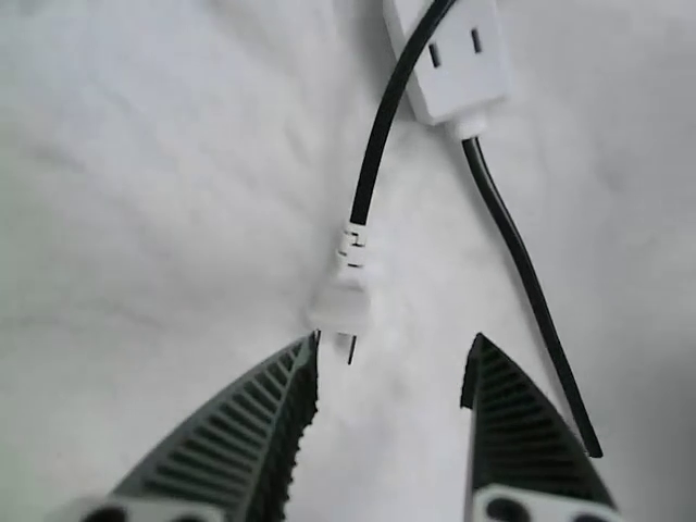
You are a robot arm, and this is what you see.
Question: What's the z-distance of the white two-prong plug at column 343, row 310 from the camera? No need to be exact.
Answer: 17cm

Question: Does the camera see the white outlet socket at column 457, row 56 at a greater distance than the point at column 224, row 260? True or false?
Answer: false

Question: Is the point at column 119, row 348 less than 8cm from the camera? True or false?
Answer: false

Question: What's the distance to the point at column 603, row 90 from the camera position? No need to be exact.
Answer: 15cm

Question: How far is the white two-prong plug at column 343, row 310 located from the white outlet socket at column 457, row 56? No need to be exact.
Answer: 9cm

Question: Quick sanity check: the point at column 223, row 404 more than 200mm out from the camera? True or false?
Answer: false

